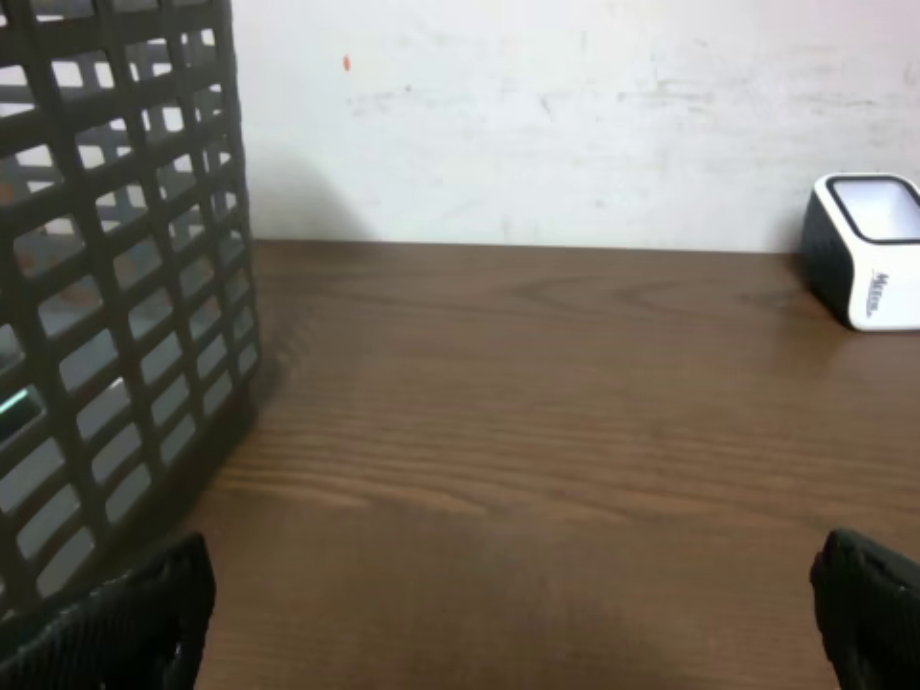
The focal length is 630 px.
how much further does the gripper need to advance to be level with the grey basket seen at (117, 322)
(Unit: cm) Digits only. 15.1
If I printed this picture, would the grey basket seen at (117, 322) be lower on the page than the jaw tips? no
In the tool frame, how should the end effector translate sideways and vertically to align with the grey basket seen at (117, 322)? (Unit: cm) left by 15.3, then down by 2.7
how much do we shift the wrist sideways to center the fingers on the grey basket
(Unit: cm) left by 15.3
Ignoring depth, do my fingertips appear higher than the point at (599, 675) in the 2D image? yes
